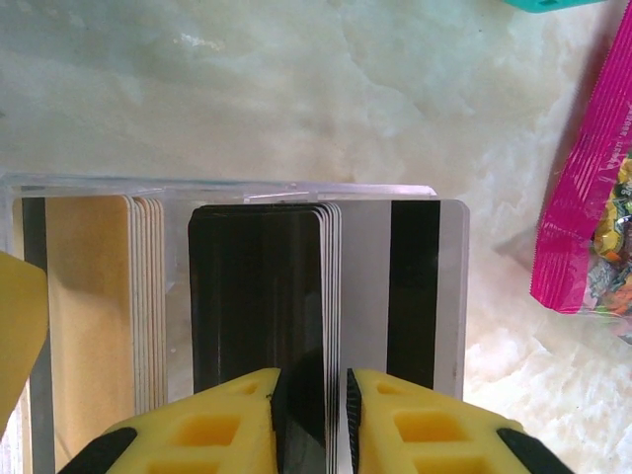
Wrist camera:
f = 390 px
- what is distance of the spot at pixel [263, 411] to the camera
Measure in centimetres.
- 7 centimeters
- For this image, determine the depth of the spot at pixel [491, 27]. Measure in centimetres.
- 19 centimeters
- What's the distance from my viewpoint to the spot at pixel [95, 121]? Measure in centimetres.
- 12 centimeters
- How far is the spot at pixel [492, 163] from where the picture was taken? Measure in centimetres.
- 20 centimeters
